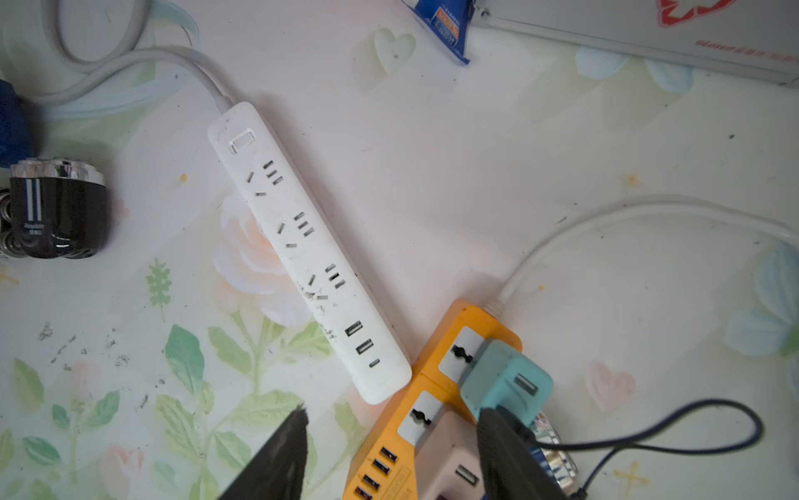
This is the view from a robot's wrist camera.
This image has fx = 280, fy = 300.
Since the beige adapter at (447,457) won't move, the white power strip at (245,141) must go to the right in the image to meet it.
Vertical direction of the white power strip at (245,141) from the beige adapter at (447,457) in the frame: up
